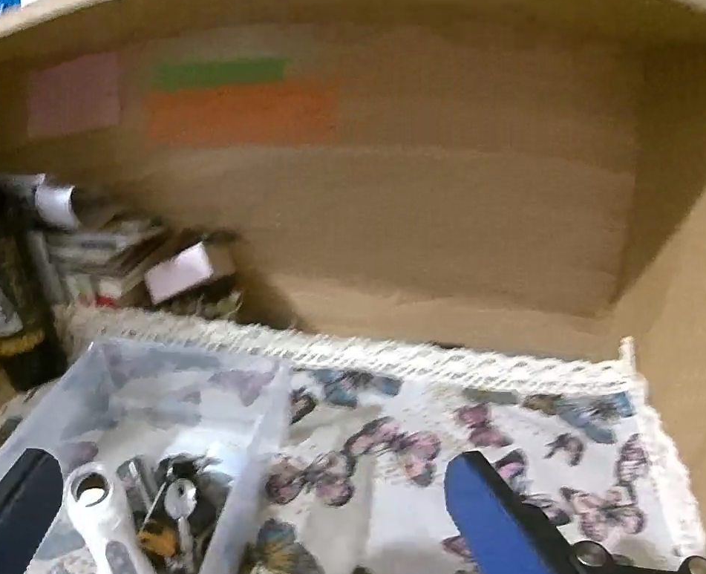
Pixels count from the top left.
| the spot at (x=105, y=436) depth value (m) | 0.32 |
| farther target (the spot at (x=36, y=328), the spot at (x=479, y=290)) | spot at (x=479, y=290) |
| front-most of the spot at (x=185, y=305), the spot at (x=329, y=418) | spot at (x=329, y=418) |
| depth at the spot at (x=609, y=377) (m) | 0.39 |
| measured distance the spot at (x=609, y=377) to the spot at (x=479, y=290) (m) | 0.16 |
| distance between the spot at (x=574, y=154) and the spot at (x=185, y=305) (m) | 0.42 |
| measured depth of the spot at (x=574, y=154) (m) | 0.40 |
